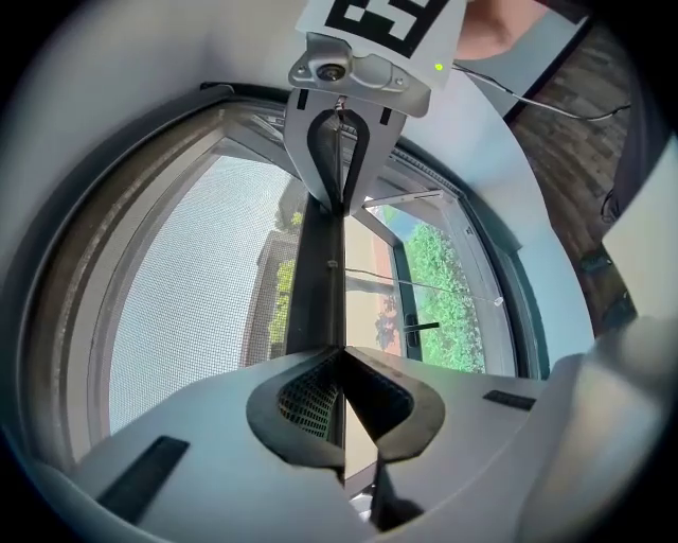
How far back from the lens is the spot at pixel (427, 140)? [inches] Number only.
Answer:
13.6
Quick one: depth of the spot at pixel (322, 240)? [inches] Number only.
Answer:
5.3
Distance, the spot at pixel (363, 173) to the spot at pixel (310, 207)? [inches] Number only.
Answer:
2.1
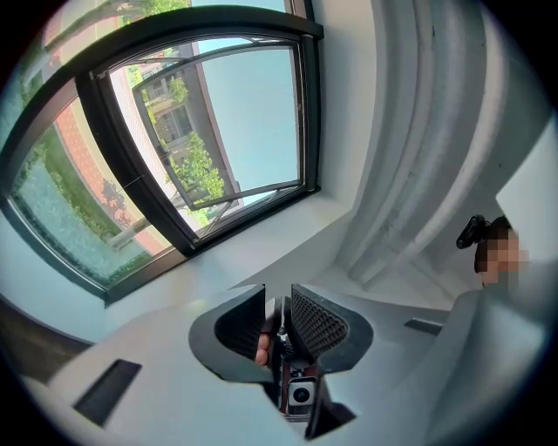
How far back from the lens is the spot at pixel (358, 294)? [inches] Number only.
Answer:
48.6
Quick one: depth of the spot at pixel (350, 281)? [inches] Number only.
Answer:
53.2
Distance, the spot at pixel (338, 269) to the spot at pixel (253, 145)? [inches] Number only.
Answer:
61.1
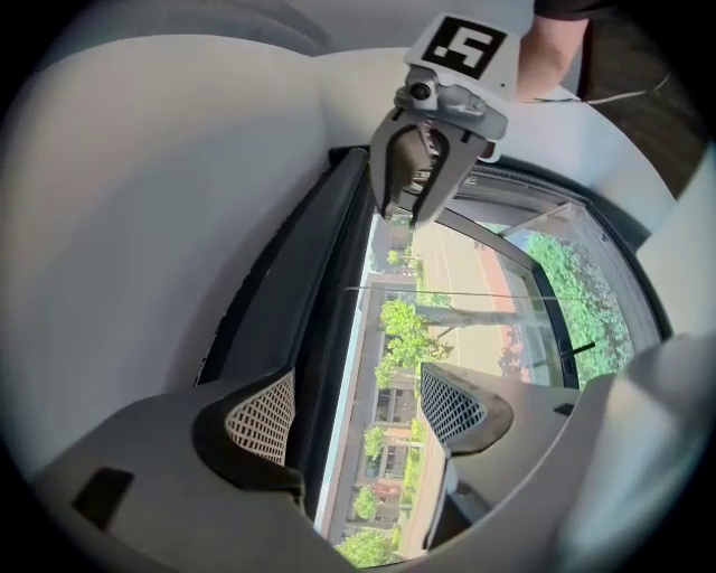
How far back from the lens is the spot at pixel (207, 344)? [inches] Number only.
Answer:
4.9
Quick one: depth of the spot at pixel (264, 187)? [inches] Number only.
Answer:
6.9
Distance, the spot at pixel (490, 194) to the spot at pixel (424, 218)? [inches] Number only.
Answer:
18.6
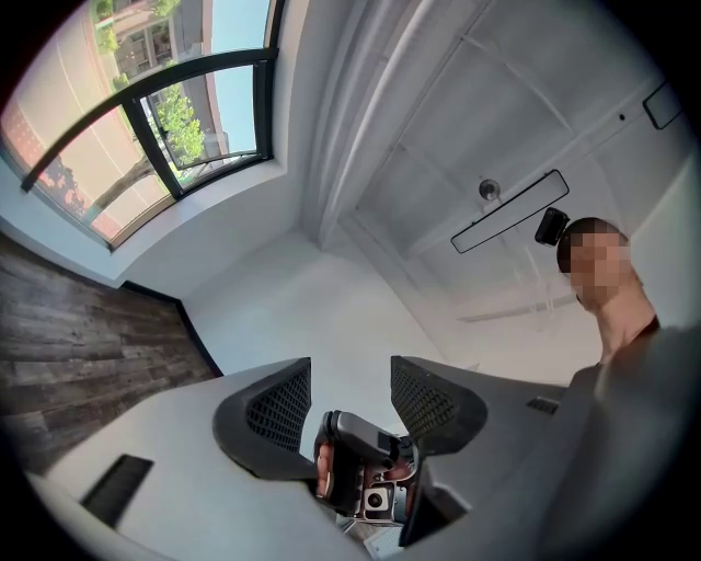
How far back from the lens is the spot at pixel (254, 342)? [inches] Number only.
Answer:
65.0
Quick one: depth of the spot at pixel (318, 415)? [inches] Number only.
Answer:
62.8
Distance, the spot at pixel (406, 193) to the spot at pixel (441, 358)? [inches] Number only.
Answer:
102.2
